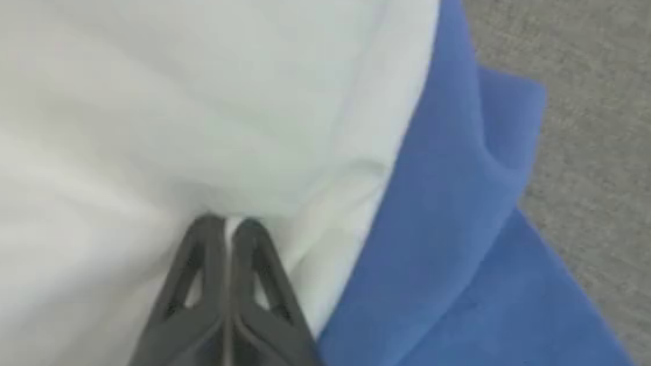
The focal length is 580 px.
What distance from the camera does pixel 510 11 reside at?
0.430ft

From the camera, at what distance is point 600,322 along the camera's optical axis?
115 mm

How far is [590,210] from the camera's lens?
12.1cm

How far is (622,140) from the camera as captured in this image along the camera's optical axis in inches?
4.98

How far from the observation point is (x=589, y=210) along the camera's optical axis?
0.121 metres

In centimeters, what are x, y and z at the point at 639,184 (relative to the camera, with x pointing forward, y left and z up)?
(12.4, -5.9, 0.0)

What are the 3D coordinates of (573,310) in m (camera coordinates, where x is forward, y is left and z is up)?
(0.115, -0.044, -0.023)

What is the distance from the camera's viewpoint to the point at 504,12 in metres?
0.131

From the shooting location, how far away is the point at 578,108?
0.416 feet

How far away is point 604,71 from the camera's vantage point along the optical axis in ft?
0.428

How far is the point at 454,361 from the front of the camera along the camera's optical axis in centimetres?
11.0

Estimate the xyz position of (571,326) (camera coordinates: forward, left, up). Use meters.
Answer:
(0.115, -0.043, -0.026)
